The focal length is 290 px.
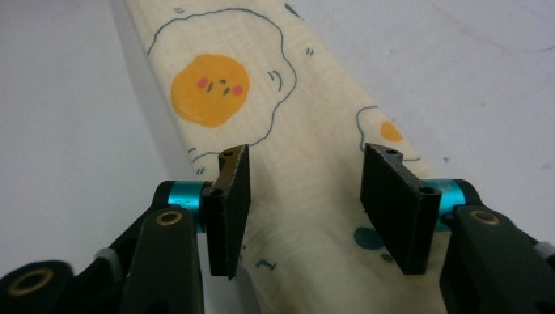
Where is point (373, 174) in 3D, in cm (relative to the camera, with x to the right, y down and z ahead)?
(3.0, 0.6, 8.7)

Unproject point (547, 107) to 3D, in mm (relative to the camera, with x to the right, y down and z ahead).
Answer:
(119, -21, 125)

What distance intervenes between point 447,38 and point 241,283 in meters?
0.15

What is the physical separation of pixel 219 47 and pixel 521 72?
14.3 cm

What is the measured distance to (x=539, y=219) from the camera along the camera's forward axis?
10.3cm

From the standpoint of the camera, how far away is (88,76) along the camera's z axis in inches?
6.27

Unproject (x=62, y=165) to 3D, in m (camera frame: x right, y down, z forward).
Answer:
(-0.101, 0.004, 0.132)

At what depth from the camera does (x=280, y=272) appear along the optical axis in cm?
8.3

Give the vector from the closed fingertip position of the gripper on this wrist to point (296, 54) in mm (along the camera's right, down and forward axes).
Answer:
(0, -51, 11)

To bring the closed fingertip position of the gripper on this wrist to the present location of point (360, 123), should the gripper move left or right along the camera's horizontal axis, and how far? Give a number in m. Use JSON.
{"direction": "right", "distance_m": 0.022}

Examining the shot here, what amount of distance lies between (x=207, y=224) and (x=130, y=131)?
9.5 centimetres

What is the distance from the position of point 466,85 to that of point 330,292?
0.12m

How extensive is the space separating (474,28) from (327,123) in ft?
0.37

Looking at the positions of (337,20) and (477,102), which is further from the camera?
(337,20)

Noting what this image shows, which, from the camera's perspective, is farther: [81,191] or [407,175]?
[81,191]

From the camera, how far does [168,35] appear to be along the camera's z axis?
5.31 inches

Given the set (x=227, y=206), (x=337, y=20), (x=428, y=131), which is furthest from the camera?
(x=337, y=20)

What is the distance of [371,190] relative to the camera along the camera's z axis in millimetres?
89

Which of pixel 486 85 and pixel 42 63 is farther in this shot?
pixel 42 63

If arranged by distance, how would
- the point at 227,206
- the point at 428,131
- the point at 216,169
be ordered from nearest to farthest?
the point at 227,206, the point at 216,169, the point at 428,131

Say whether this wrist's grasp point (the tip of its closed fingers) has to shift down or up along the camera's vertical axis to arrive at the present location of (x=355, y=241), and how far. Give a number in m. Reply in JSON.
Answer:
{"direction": "down", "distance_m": 0.020}

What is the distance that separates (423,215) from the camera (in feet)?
0.22

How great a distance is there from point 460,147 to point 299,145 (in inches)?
2.78

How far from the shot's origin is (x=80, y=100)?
0.15m

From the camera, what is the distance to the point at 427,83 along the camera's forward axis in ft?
0.45

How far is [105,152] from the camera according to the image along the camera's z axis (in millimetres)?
134

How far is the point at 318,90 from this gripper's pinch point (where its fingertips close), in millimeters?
34
